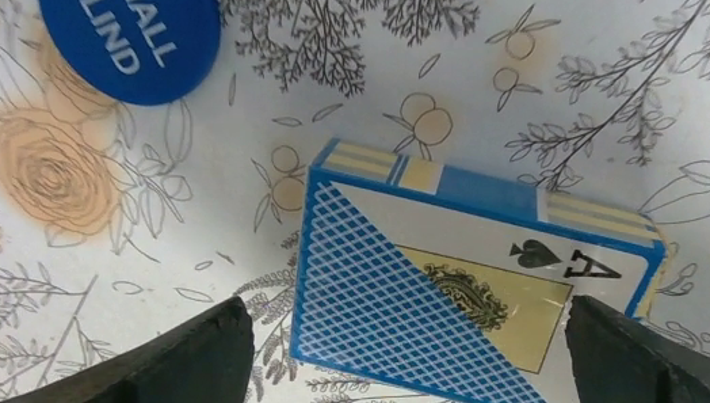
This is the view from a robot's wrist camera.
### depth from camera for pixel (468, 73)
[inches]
5.8 inches

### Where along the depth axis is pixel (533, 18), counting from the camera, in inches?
5.5 inches

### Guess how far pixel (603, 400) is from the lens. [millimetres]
115 millimetres

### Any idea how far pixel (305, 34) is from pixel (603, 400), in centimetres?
11.2 centimetres

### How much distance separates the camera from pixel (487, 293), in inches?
5.8 inches

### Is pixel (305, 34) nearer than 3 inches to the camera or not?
no

